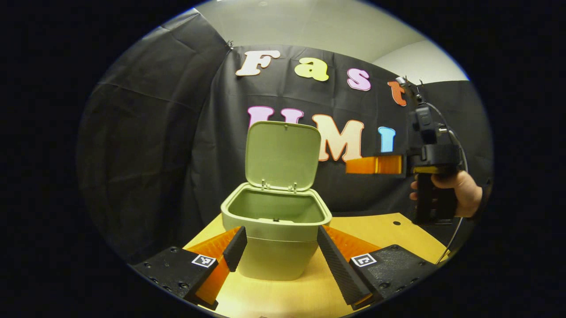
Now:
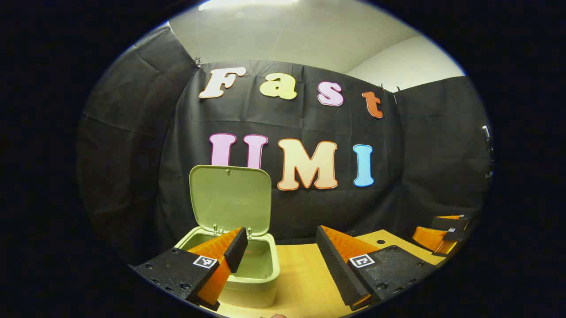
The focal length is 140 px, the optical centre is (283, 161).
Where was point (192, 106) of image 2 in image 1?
[229, 82]
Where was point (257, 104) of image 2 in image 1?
[293, 83]
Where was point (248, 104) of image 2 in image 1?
[284, 82]
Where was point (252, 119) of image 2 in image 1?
[288, 95]
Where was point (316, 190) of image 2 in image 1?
[344, 164]
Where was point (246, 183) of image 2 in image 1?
[300, 140]
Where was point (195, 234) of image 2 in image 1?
[243, 189]
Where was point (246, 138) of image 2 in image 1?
[283, 111]
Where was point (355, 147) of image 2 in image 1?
[380, 129]
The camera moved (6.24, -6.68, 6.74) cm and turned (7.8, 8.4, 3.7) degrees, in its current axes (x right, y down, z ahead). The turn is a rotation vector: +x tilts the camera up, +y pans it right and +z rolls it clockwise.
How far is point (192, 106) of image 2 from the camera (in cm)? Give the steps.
Match in image 1: (229, 82)
Lens distortion: too large to triangulate
Depth by eye ≈ 64.1 cm
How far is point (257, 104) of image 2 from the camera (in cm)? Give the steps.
Match in image 1: (293, 83)
Lens distortion: too large to triangulate
Depth by eye ≈ 69.8 cm
